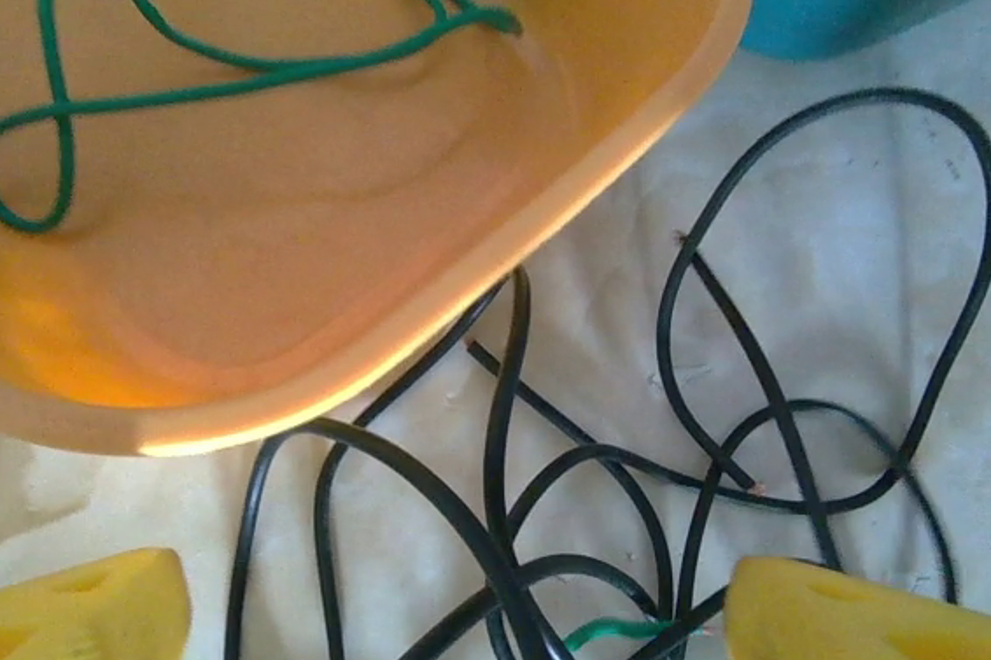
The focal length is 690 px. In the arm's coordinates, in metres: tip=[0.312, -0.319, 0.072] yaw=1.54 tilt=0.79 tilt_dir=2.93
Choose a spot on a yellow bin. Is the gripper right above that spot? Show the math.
Yellow bin: at (254, 252)
Spot straight below the gripper: (406, 579)
Gap right in the picture: about -0.037 m
Gap up in the picture: about 0.071 m
Picture right, in the arm's axes = (cos(yaw), sin(yaw)) = (cos(1.54), sin(1.54)) = (0.031, 1.000)
Picture up, in the arm's axes = (-sin(yaw), cos(yaw)) = (-1.000, 0.031)
Move = gap right * picture right + gap up * picture up = -0.037 * (0.031, 1.000) + 0.071 * (-1.000, 0.031) = (-0.072, -0.035) m
New position = tip + move = (0.312, -0.319) + (-0.072, -0.035) = (0.240, -0.354) m
Distance to move = sqrt((-0.072)^2 + (-0.035)^2) = 0.080 m
Lined up (within 0.02 m)? 0.080 >= 0.02, so no
